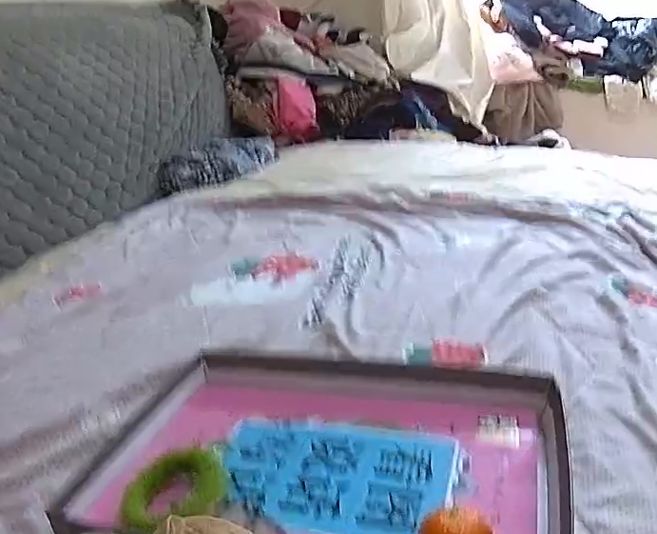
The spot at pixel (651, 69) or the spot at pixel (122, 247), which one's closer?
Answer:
the spot at pixel (122, 247)
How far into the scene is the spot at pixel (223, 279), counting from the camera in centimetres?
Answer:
about 72.1 cm
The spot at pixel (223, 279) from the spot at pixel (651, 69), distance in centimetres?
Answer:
about 264.6 cm
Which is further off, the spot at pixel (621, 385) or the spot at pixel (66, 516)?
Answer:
the spot at pixel (621, 385)
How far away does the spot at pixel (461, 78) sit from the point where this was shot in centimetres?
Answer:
about 238.9 cm
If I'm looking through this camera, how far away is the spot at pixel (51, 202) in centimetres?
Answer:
about 109.8 cm
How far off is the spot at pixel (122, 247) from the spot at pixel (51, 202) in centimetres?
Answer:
about 31.3 cm
